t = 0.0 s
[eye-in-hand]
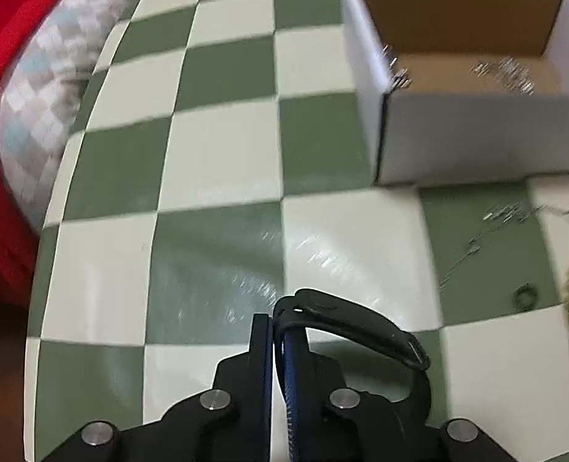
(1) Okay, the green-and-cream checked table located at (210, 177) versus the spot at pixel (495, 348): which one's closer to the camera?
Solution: spot at pixel (495, 348)
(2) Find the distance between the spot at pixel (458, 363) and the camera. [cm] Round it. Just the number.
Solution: 16
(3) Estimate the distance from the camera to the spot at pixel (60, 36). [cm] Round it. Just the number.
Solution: 32
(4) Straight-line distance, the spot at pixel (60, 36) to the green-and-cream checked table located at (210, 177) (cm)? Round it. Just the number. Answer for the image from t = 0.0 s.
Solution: 28
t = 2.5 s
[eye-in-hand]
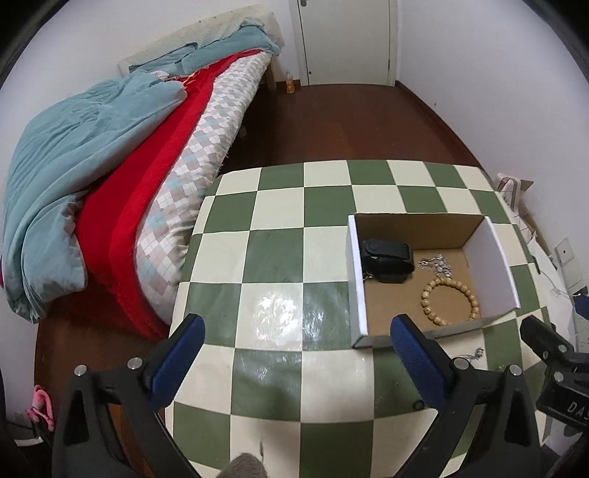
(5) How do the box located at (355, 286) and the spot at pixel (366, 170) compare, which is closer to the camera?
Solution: box located at (355, 286)
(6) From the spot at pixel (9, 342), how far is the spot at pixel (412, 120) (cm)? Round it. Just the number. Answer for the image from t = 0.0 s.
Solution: 88
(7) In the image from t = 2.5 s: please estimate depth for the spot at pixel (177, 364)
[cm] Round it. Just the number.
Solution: 7
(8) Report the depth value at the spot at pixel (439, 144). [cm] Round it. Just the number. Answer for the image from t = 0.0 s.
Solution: 17
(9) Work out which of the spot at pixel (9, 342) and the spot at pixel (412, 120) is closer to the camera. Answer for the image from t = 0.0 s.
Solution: spot at pixel (412, 120)
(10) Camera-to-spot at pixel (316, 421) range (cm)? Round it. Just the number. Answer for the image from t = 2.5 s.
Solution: 18
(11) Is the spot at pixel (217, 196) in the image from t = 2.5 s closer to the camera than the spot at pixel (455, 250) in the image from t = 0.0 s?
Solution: No
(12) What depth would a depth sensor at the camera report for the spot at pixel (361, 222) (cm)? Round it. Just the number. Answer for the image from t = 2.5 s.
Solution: 22
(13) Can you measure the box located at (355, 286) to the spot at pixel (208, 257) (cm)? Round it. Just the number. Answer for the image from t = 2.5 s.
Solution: 20
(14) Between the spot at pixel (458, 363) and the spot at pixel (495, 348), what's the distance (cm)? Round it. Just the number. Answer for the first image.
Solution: 2
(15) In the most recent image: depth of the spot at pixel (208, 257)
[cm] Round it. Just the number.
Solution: 29
